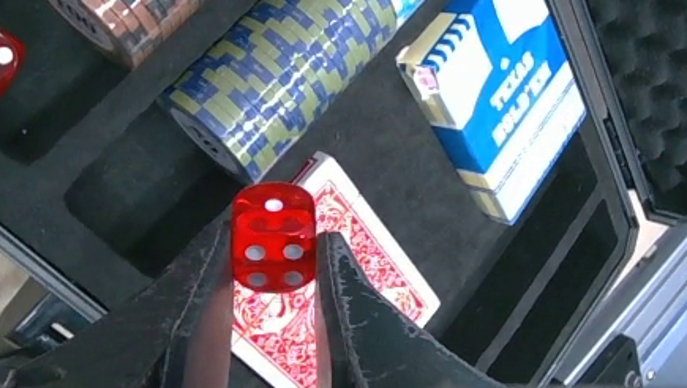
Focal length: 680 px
point (10, 339) depth (centimeters): 18
point (618, 300) depth from viewpoint (centimeters): 53
farther from camera (point (367, 145) vs point (381, 14)): point (367, 145)
